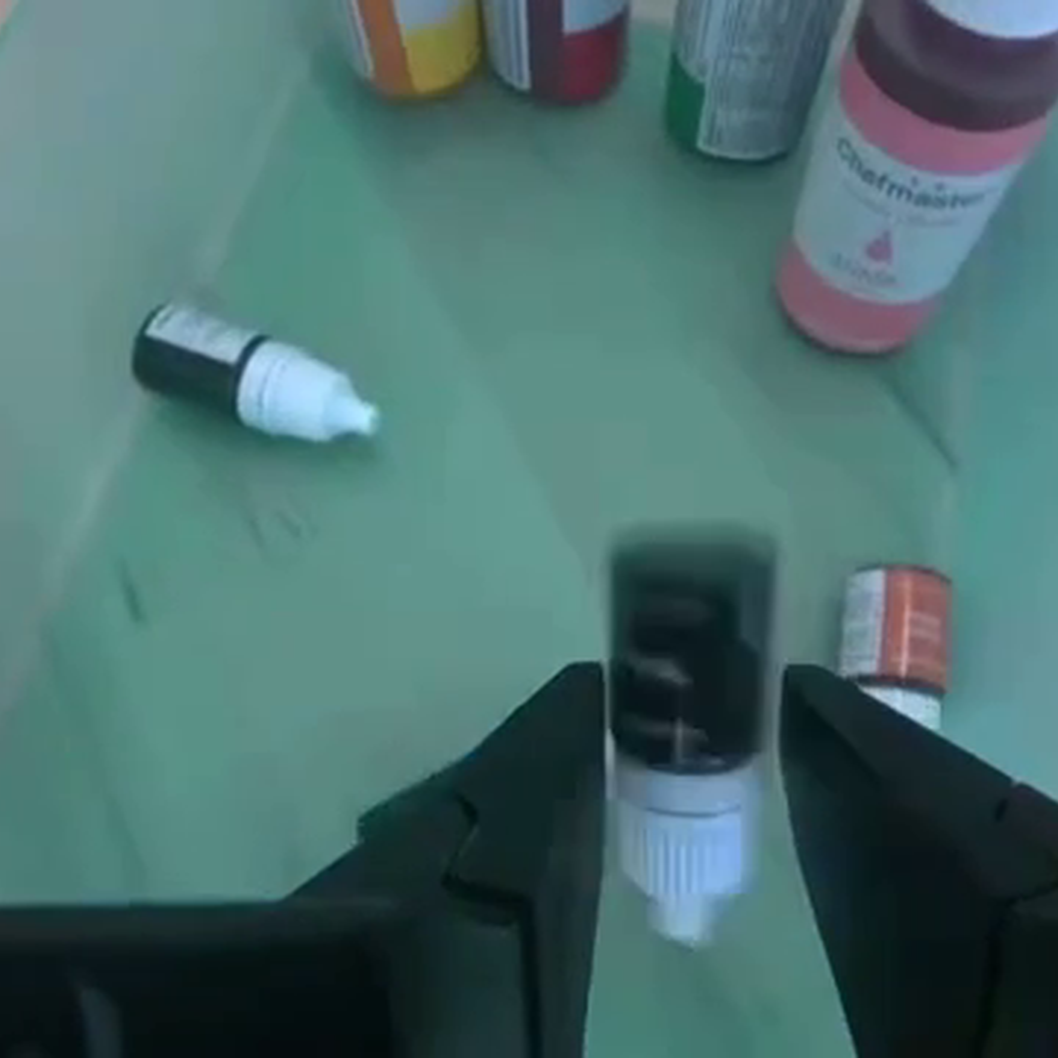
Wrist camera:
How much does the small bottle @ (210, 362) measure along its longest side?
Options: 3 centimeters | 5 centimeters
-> 5 centimeters
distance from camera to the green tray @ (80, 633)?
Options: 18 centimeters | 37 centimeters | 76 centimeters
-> 18 centimeters
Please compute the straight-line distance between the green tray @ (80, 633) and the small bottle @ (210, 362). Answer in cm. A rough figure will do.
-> 6 centimeters
